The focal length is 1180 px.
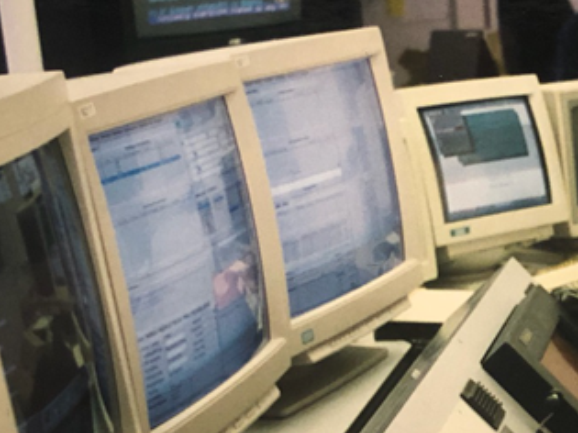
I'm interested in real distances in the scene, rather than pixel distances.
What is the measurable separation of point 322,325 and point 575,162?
1138 millimetres

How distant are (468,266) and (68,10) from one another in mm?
1283

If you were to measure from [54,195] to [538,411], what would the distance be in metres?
0.61

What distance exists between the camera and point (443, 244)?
92.0 inches

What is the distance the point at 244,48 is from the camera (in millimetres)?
1568

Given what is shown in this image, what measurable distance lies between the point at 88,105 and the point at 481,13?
4.93 m

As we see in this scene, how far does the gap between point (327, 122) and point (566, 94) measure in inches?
39.8

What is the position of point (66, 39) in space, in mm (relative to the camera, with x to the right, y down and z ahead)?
(-529, -429, 3076)

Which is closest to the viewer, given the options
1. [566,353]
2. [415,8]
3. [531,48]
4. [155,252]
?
[155,252]

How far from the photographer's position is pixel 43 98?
1051 mm

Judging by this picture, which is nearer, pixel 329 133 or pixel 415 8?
pixel 329 133

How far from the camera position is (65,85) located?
3.85ft

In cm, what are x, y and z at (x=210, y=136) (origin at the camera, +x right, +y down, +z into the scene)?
(-9, -9, 140)

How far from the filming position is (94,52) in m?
3.26

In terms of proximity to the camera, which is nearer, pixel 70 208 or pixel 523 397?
pixel 70 208

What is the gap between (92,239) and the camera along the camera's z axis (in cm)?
113

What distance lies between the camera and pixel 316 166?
1668 mm

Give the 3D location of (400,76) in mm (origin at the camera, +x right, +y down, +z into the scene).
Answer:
(525, -654, 5553)

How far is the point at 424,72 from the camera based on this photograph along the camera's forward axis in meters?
5.62

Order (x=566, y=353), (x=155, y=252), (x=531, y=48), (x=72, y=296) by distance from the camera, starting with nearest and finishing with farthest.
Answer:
(x=72, y=296) < (x=155, y=252) < (x=566, y=353) < (x=531, y=48)

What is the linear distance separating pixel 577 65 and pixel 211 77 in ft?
11.0

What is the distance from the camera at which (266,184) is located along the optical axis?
147cm

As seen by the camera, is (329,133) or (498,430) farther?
(329,133)
